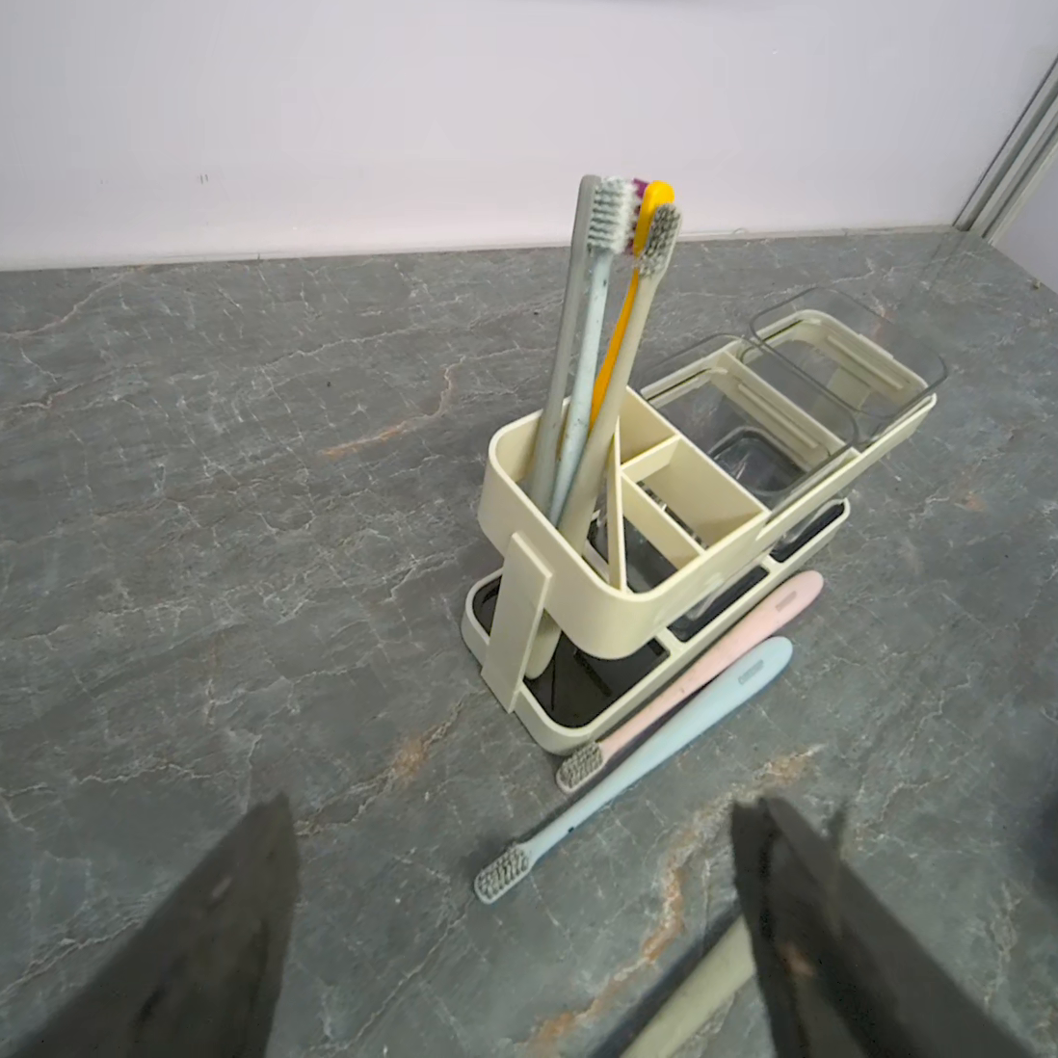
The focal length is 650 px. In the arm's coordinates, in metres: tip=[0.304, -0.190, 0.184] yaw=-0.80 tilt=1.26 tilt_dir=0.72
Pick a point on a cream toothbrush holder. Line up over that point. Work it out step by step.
Cream toothbrush holder: pixel (702, 503)
Where the gripper would land: (429, 1023)
Gap right in the image ≈ 0.087 m
Gap up in the image ≈ 0.137 m
Image right, in the arm's axes = (cos(yaw), sin(yaw)) = (cos(-0.80), sin(-0.80)) = (0.697, -0.717)
Image up, in the arm's axes = (-sin(yaw), cos(yaw)) = (0.717, 0.697)
Move = gap right × image right + gap up × image up = 0.087 × (0.697, -0.717) + 0.137 × (0.717, 0.697) = (0.159, 0.033) m
New position = tip + move = (0.304, -0.190) + (0.159, 0.033) = (0.463, -0.157) m
Length of the move = √(0.159² + 0.033²) = 0.162 m
Lined up before the move (within 0.02 m)? 0.162 ≥ 0.02, so no
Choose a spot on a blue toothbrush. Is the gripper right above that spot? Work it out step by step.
Blue toothbrush: pixel (674, 731)
Where the gripper would land: (429, 1023)
Gap right in the image ≈ 0.100 m
Gap up in the image ≈ 0.096 m
Image right, in the arm's axes = (cos(yaw), sin(yaw)) = (cos(-0.80), sin(-0.80)) = (0.697, -0.717)
Image up, in the arm's axes = (-sin(yaw), cos(yaw)) = (0.717, 0.697)
Move = gap right × image right + gap up × image up = 0.100 × (0.697, -0.717) + 0.096 × (0.717, 0.697) = (0.139, -0.005) m
New position = tip + move = (0.304, -0.190) + (0.139, -0.005) = (0.443, -0.195) m
Length of the move = √(0.139² + (-0.005)²) = 0.139 m
Lined up (within 0.02 m)? 0.139 ≥ 0.02, so no
